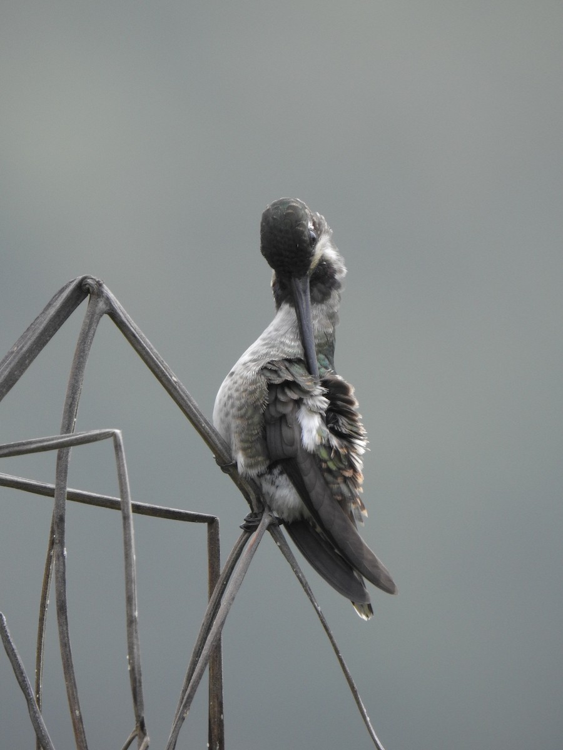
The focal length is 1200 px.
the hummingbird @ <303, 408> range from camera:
27cm
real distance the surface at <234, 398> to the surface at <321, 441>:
2cm
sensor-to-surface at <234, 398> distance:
27cm
